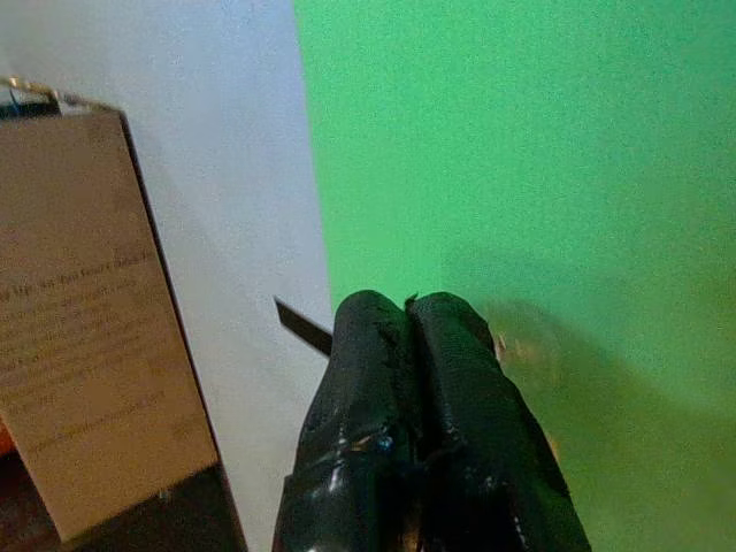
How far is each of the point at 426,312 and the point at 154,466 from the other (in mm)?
545

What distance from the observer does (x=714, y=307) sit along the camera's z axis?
0.286 ft

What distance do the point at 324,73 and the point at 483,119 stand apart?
81 millimetres

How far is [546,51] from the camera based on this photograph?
9.9 centimetres

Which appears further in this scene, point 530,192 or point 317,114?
point 317,114

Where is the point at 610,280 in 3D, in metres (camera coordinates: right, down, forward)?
(0.054, 0.002, 0.102)

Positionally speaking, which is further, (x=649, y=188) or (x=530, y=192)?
(x=530, y=192)

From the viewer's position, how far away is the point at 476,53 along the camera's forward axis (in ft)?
0.369

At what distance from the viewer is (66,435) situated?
46.2 centimetres

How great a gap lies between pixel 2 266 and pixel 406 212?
16.59 inches

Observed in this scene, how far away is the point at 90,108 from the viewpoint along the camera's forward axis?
0.449m

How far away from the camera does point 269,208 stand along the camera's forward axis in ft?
0.822

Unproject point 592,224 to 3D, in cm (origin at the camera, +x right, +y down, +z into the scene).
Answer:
(5.0, -1.0, 10.2)

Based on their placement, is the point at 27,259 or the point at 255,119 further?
the point at 27,259

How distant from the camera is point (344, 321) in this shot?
3.30 inches

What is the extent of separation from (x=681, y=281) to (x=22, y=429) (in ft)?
1.790

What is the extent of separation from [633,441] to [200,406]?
20.35 inches

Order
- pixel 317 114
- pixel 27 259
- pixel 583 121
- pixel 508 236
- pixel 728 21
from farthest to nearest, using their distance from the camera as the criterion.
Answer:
pixel 27 259
pixel 317 114
pixel 508 236
pixel 583 121
pixel 728 21

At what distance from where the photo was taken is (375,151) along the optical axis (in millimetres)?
158

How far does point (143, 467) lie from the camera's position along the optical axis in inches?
20.29

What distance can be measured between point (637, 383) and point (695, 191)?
0.044 m

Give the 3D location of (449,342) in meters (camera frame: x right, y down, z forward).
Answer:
(0.014, 0.012, 0.075)

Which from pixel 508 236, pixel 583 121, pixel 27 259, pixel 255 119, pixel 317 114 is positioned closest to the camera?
pixel 583 121
